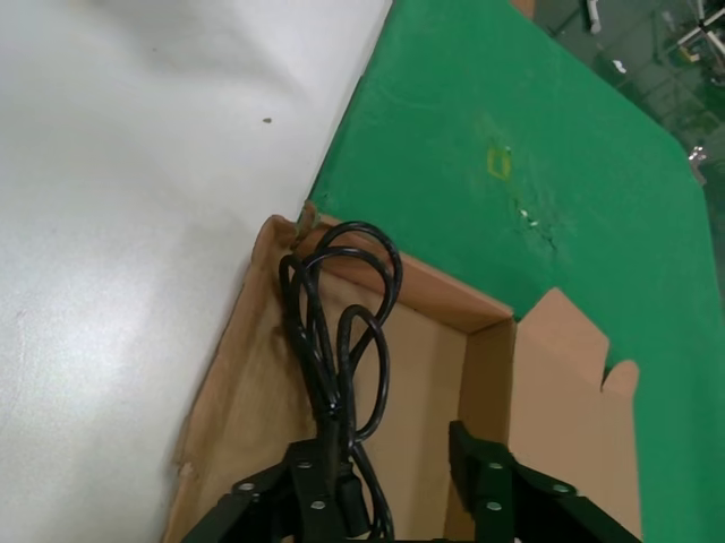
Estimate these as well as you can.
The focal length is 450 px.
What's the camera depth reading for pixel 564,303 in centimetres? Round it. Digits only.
39

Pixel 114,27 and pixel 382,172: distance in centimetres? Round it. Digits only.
24

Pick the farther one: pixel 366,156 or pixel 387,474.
pixel 366,156

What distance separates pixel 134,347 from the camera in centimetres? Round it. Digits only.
27

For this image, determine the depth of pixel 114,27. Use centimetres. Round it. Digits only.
34

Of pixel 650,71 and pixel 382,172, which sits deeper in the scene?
pixel 650,71

